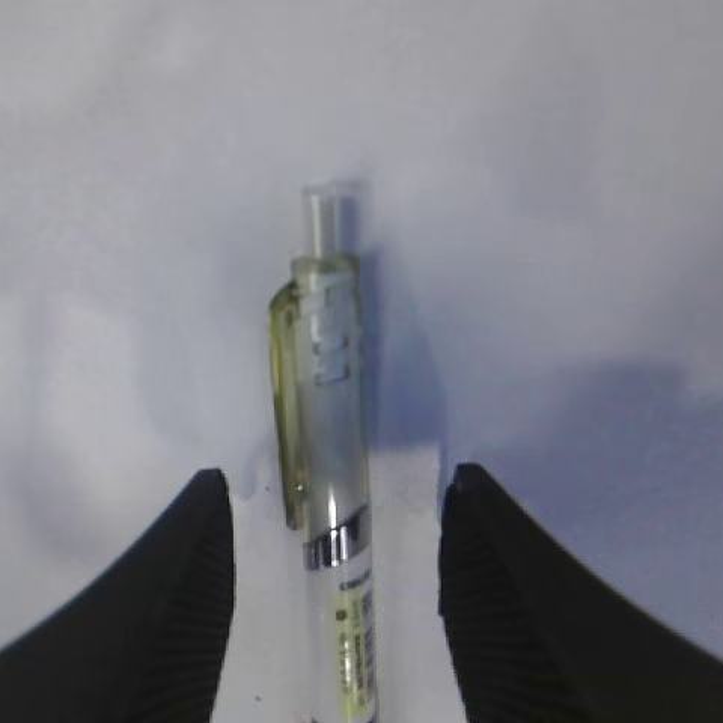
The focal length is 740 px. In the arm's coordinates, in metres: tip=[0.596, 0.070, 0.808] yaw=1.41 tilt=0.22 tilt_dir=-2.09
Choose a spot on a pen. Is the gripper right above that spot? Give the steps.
Pen: pixel (333, 499)
Going straight down, the gripper lands at: (332, 484)
Gap right in the image ≈ 0.000 m
Gap up in the image ≈ -0.003 m
Image right, in the arm's axes = (cos(yaw), sin(yaw)) = (cos(1.41), sin(1.41)) = (0.160, 0.987)
Image up, in the arm's axes = (-sin(yaw), cos(yaw)) = (-0.987, 0.160)
Move = gap right · image right + gap up · image up = 0.000 · (0.160, 0.987) + (-0.003) · (-0.987, 0.160) = (0.003, 0.000) m
New position = tip + move = (0.596, 0.070) + (0.003, 0.000) = (0.599, 0.070) m
Distance to move = √(0.003² + 0.000²) = 0.003 m
Lined up (within 0.02 m)? 0.003 < 0.02, so yes
